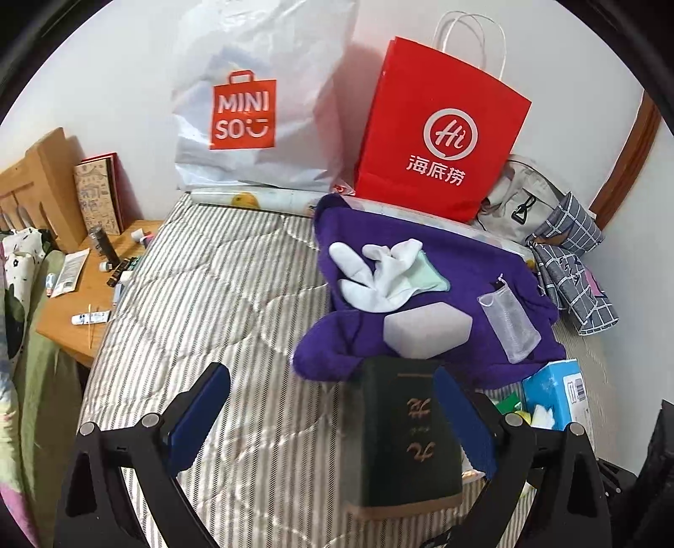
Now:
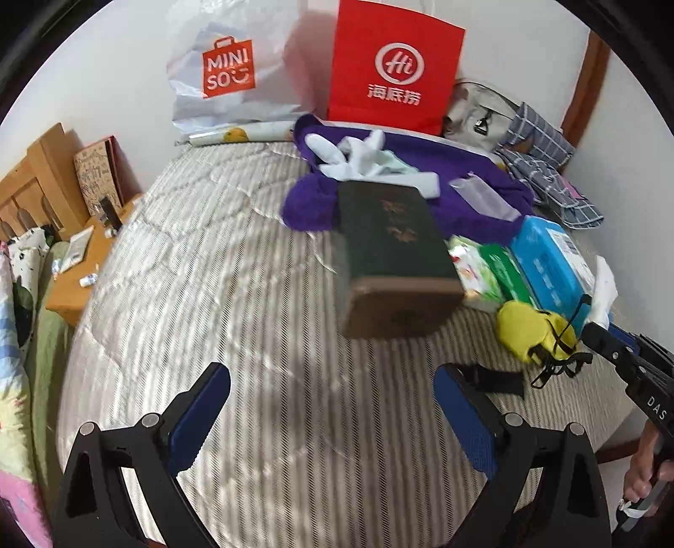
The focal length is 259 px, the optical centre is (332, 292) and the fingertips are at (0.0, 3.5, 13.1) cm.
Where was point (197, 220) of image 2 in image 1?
[195, 338]
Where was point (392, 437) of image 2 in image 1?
out of view
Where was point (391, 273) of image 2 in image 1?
[398, 503]
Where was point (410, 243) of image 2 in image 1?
[425, 461]
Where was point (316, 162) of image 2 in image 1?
[338, 276]
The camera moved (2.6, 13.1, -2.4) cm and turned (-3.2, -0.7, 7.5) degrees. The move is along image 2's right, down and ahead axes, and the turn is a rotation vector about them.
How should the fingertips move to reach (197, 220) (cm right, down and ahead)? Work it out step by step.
In image 1: (195, 338)
Lens distortion: too large to triangulate
Depth by eye ≈ 25.6 cm
Right of the camera ≈ -15.3 cm
Down from the camera ≈ -8.2 cm
From the fingertips = (right, down, depth) − fingertips = (-15.3, -8.2, 25.6) − (0.0, 3.5, 13.1) = (-15.3, -11.7, 12.5) cm
Would closing now pinch that exact spot? no
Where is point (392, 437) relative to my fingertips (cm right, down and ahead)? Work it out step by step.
In image 1: out of view, so can't triangulate
Depth by eye ≈ 15.7 cm
Right of the camera ≈ 4.2 cm
Down from the camera ≈ 10.0 cm
From the fingertips = (right, down, depth) − fingertips = (4.2, 10.0, 15.7) − (0.0, 3.5, 13.1) = (4.2, 6.5, 2.6) cm
Would closing now pinch that exact spot? no
